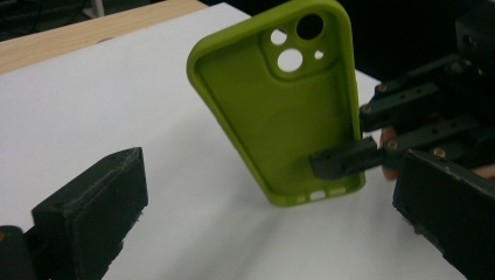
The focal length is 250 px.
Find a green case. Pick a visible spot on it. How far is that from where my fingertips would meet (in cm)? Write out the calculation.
Where the fingertips would meet: pixel (269, 156), depth ~ 11.4 cm
Green case: pixel (270, 67), depth ~ 12.8 cm
Forward = object depth - fingertip depth = 12.8 - 11.4 = 1.4 cm
Right of the fingertips ~ 0.2 cm
Down from the fingertips ~ -4.4 cm
Total distance = sqrt(forward**2 + right**2 + down**2) = sqrt(1.4**2 + 0.2**2 + (-4.4)**2) = 4.6 cm
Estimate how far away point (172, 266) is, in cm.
18.7
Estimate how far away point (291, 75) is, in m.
0.133
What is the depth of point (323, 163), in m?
0.154
